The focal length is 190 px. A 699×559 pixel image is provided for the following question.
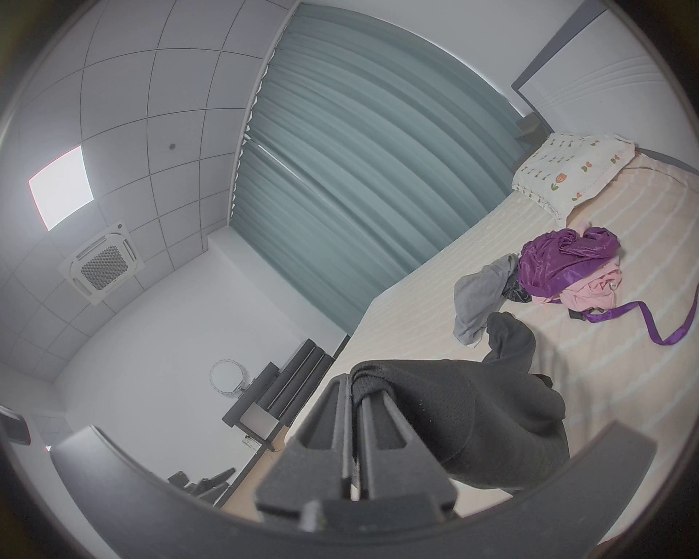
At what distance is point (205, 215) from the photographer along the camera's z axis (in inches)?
90.78

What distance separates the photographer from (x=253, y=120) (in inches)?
64.21

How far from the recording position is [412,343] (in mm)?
757

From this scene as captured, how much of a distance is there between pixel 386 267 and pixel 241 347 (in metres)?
2.368

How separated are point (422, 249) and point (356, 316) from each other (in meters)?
1.478

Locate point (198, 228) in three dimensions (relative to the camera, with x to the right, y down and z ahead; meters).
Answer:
(-2.304, -0.788, 2.365)

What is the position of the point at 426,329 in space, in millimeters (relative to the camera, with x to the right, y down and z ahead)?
(326, 211, 751)

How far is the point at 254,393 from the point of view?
2.013m

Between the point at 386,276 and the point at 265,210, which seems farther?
the point at 265,210

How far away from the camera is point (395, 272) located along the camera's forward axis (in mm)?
2018

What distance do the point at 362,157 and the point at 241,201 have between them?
2.039 m

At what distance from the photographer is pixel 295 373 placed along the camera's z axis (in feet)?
7.909

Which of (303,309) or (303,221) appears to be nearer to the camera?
(303,221)

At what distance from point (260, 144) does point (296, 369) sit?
9.650 ft

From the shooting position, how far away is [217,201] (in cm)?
233.0

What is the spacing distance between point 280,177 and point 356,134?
1043 millimetres

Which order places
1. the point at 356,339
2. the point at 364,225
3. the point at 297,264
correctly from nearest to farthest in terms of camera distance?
the point at 356,339 → the point at 364,225 → the point at 297,264

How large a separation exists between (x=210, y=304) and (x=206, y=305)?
5.9 centimetres

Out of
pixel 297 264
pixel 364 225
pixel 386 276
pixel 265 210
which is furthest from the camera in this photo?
pixel 297 264

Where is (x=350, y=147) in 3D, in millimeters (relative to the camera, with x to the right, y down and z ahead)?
(15, -1165, 1461)

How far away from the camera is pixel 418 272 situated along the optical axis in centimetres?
137.9

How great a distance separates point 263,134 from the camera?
5.565ft

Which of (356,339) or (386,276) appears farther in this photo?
(386,276)
